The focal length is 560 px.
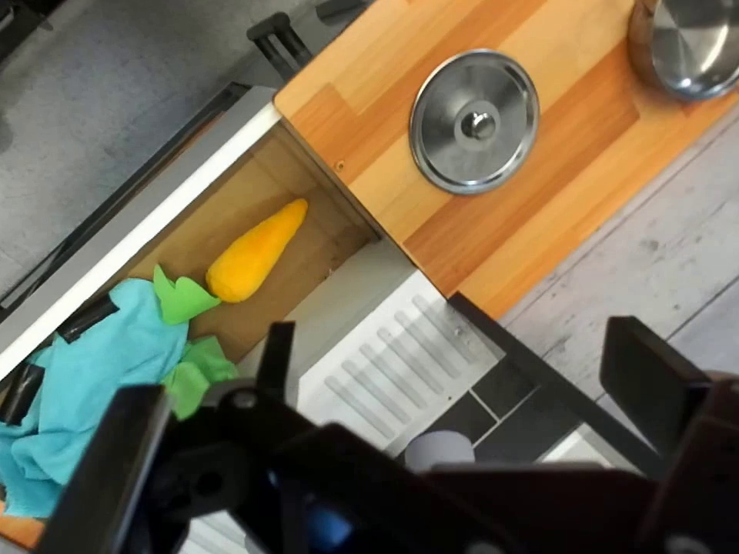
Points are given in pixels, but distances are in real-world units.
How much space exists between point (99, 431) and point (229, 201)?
0.362 meters

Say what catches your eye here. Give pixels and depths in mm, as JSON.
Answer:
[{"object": "blue cloth", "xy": [96, 393], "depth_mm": 430}, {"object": "yellow toy vegetable", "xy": [258, 250], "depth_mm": 447}]

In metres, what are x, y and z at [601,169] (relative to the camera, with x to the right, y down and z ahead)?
(0.183, -0.085, 0.450)

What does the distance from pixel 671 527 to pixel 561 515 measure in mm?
16

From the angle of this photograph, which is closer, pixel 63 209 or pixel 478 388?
pixel 478 388

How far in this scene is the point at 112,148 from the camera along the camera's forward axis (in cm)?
86.9

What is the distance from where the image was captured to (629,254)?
17.26 inches

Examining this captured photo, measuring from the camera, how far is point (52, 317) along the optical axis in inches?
14.50

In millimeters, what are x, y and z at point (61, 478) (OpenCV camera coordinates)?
(-234, 153, 422)

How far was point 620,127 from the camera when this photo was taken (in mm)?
442

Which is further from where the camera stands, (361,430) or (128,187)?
(128,187)

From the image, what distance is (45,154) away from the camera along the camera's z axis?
846 mm

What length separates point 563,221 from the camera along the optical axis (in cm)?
45.6

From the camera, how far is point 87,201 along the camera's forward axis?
88.3 cm

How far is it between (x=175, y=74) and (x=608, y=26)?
2.180 feet

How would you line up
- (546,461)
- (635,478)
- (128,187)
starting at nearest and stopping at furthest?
1. (635,478)
2. (546,461)
3. (128,187)

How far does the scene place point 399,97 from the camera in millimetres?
382

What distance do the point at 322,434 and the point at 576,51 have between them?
399 mm
